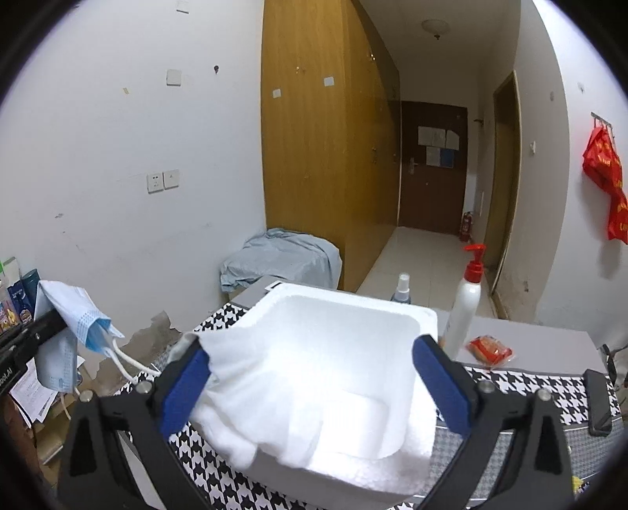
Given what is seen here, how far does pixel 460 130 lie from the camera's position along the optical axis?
8.706 feet

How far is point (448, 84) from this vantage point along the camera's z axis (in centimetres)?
239.4

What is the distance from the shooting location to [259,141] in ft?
4.618

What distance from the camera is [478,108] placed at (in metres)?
2.290

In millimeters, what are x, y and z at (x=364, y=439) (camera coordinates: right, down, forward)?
(57, 199, 221)

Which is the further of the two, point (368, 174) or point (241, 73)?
point (368, 174)

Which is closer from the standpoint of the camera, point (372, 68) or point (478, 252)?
point (478, 252)

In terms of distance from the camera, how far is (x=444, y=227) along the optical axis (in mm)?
3385

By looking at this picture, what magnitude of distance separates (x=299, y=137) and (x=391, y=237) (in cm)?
224.9

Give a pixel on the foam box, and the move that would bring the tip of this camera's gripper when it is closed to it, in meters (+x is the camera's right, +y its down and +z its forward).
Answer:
(353,302), offset (0.038, -0.001, 0.106)

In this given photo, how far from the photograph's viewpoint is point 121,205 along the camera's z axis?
73.3 cm

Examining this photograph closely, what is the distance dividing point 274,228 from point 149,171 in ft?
3.213

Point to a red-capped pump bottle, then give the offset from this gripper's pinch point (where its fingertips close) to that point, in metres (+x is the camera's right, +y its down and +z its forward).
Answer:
(465,306), offset (0.211, 0.019, 0.158)

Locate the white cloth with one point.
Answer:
(275, 377)

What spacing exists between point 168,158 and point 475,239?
11.133 ft

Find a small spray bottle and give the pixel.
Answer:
(401,290)

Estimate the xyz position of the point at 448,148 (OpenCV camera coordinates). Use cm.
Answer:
(199.6, -177.6, 286.5)

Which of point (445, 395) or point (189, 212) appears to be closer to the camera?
point (445, 395)

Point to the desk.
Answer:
[530, 345]

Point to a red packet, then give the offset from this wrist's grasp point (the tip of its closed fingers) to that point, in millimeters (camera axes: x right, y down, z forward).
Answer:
[489,350], offset (303, 109, 190)

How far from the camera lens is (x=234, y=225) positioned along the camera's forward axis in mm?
1393

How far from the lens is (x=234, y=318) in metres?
0.472

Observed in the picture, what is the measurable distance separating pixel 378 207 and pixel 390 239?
3.287 feet
